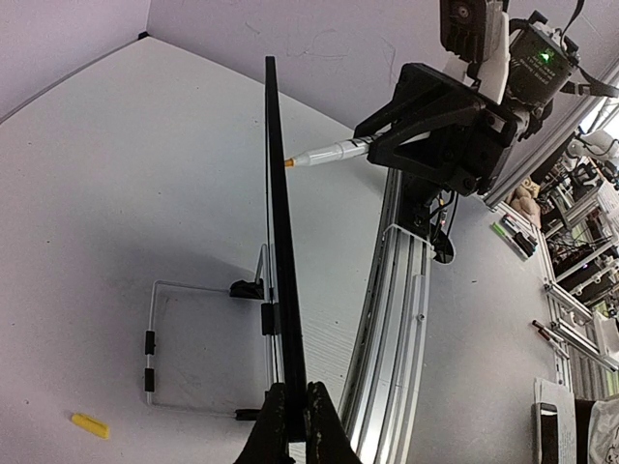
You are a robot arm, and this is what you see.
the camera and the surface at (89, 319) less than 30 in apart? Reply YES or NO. YES
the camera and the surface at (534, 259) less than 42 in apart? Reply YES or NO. YES
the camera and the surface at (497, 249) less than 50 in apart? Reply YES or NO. YES
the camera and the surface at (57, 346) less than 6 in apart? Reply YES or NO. NO
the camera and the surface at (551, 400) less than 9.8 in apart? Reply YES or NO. NO
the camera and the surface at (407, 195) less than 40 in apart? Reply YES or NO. YES
